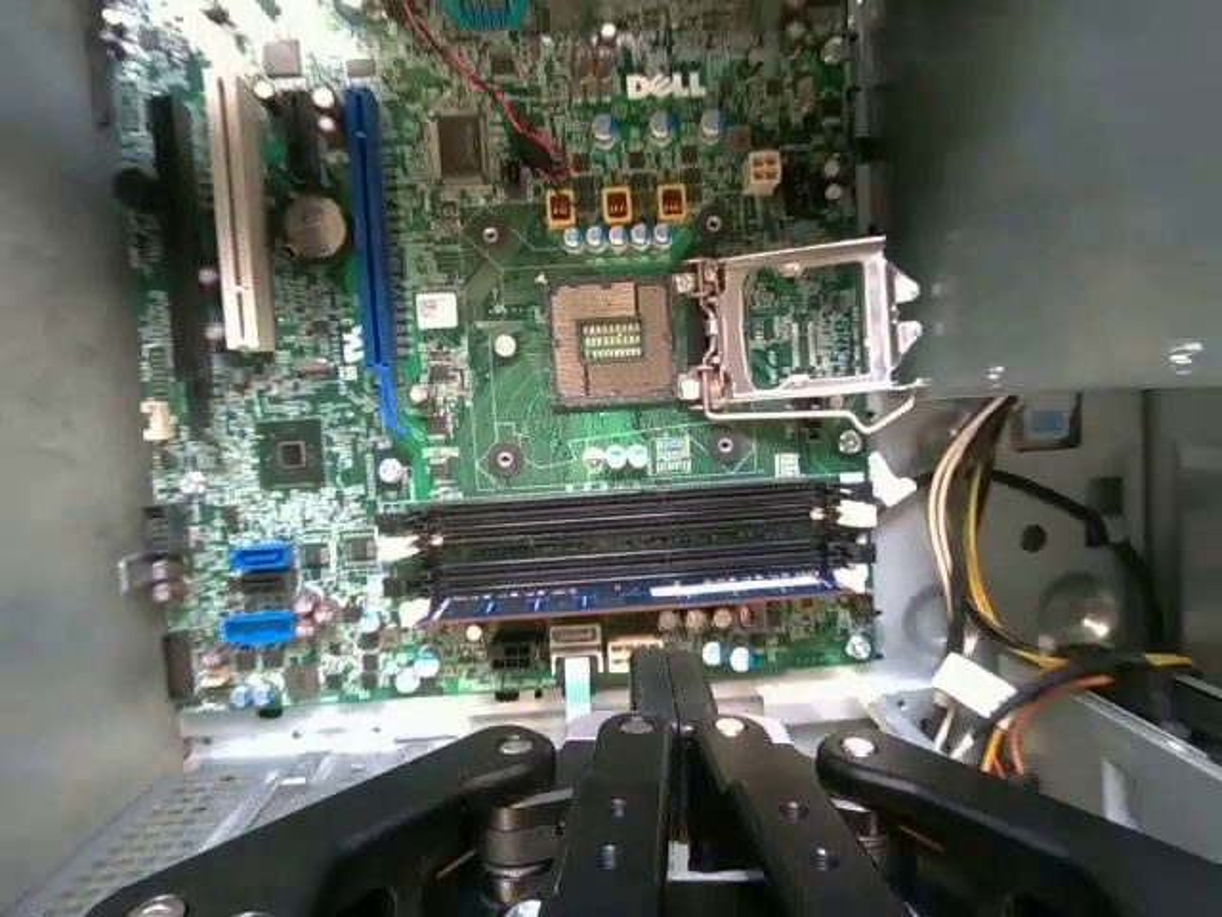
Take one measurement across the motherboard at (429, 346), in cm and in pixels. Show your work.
Physical span ≈ 24.7 cm
Endpoints: (140, 357), (894, 330)
Span in the image = √((894 - 140)² + (357 - 330)²) = 754 px
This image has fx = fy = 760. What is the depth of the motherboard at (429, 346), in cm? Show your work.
Depth = focal length · physical span / span in the image = 760 · 24.7 / 754 = 24.9 cm
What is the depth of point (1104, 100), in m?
0.147
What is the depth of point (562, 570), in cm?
25.5
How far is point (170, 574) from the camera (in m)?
0.249
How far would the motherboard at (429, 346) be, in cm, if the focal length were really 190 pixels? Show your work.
Depth = focal length · physical span / span in the image = 190 · 24.7 / 754 = 6.2 cm
